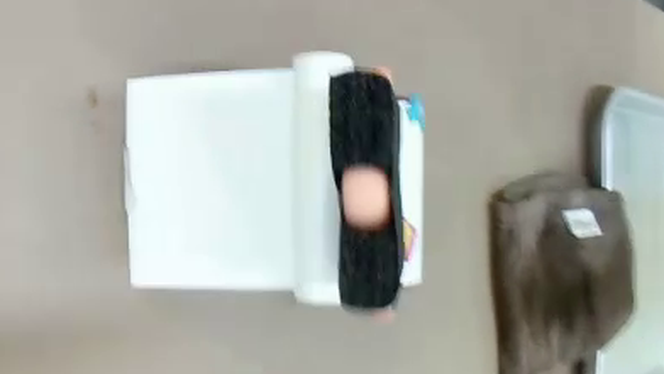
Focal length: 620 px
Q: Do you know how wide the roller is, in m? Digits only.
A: 0.020
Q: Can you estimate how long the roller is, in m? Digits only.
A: 0.078
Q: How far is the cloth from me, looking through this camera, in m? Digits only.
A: 0.494
